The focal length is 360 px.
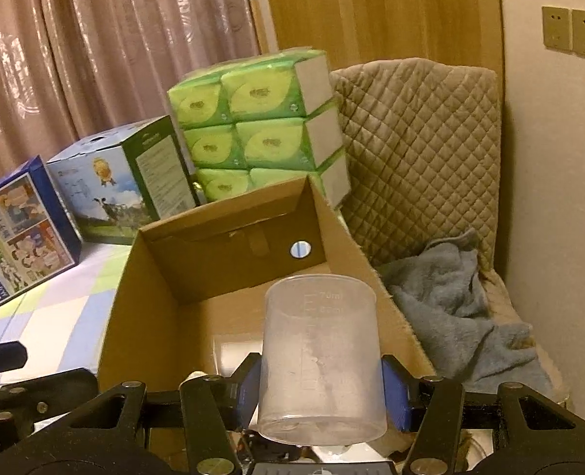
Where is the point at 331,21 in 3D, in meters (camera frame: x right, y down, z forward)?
(0.065, -0.416, 0.603)

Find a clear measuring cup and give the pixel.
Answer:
(320, 358)

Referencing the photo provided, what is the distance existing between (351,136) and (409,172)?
146mm

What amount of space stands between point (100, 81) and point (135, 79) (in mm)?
155

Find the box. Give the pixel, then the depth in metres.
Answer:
[225,270], 0.445 metres

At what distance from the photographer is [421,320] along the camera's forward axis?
0.604 metres

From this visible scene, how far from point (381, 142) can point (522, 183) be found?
0.372 m

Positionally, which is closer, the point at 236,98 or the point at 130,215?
the point at 236,98

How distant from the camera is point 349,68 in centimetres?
63.1

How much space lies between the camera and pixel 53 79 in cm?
122.3

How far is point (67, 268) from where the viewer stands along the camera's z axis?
628 millimetres

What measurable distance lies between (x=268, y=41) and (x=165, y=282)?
76.3 centimetres

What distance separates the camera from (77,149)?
1.942 ft

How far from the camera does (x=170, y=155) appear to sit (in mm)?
598

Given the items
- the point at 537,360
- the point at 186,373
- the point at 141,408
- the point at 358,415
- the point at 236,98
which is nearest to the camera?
the point at 141,408

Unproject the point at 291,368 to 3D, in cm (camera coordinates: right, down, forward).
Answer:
(-0.1, 4.4, 11.8)

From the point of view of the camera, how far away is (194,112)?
565mm

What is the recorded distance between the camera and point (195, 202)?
672 mm

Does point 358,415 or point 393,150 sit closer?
point 358,415

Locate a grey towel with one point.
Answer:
[459,309]
